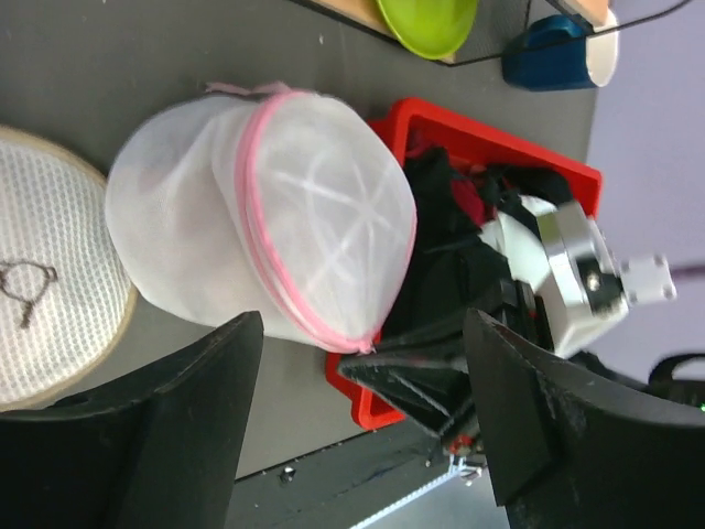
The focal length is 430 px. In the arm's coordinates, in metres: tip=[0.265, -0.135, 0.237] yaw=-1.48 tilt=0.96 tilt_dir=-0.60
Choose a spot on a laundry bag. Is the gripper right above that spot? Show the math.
Laundry bag: at (270, 204)
Where the gripper would land: (213, 269)
Gap right in the picture ≈ 0.019 m
Gap up in the picture ≈ 0.036 m
Picture right, in the arm's axes = (cos(yaw), sin(yaw)) = (cos(-1.48), sin(-1.48)) = (0.091, -0.996)
Picture up, in the arm's axes = (-sin(yaw), cos(yaw)) = (0.996, 0.091)
Move = gap right × picture right + gap up × picture up = 0.019 × (0.091, -0.996) + 0.036 × (0.996, 0.091) = (0.038, -0.016) m
Goal = tip + move = (0.265, -0.135) + (0.038, -0.016) = (0.303, -0.151) m
Distance to move = √(0.038² + (-0.016)²) = 0.041 m
Lined up (within 0.02 m)? 0.041 ≥ 0.02, so no
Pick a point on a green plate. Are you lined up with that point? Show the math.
Green plate: at (432, 28)
Where the gripper would land: (213, 269)
Gap right in the picture ≈ 0.271 m
Gap up in the picture ≈ 0.201 m
Picture right, in the arm's axes = (cos(yaw), sin(yaw)) = (cos(-1.48), sin(-1.48)) = (0.091, -0.996)
Picture up, in the arm's axes = (-sin(yaw), cos(yaw)) = (0.996, 0.091)
Move = gap right × picture right + gap up × picture up = 0.271 × (0.091, -0.996) + 0.201 × (0.996, 0.091) = (0.225, -0.252) m
Goal = tip + move = (0.265, -0.135) + (0.225, -0.252) = (0.490, -0.387) m
Distance to move = √(0.225² + (-0.252)²) = 0.338 m
Lined up (within 0.02 m)? 0.338 ≥ 0.02, so no
